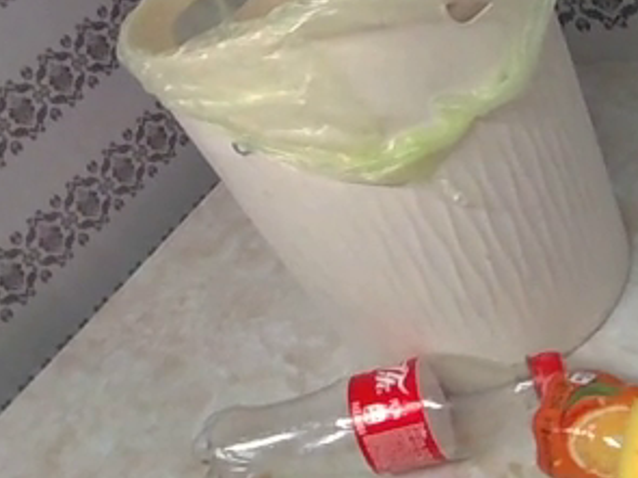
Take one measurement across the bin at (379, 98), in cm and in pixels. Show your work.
Actual span ≈ 21.7 cm
Edges: (249, 217), (567, 50)
Span in the image = √((567 − 249)² + (217 − 50)²) = 359 px
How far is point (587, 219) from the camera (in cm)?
52.3
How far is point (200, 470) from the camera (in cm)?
62.7
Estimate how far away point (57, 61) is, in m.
0.943
